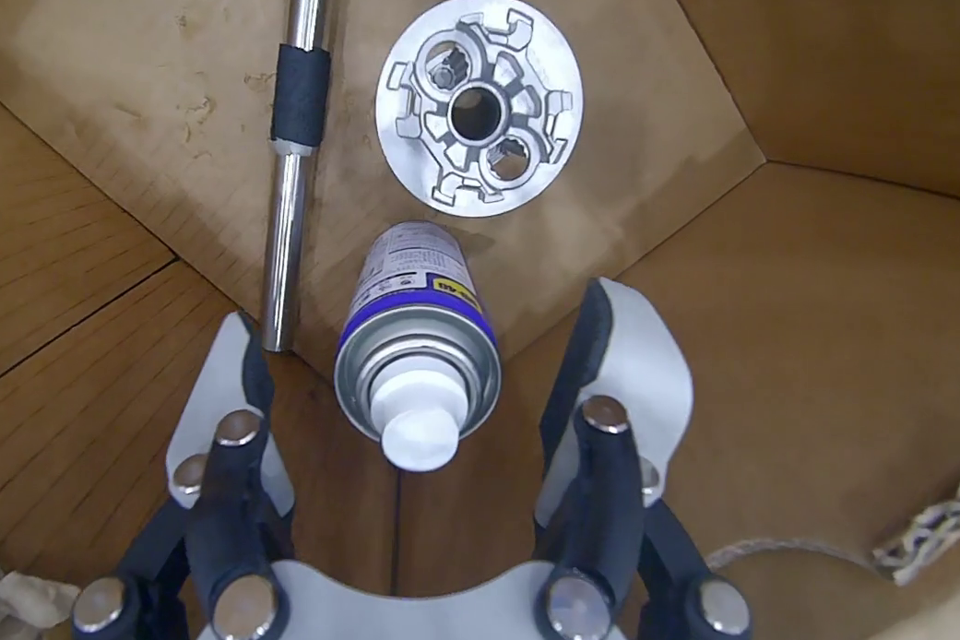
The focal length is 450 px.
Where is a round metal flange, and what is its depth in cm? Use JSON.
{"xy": [482, 107], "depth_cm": 19.4}
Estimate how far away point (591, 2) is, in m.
0.180
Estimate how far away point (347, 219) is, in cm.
21.5
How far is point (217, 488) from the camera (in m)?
0.073
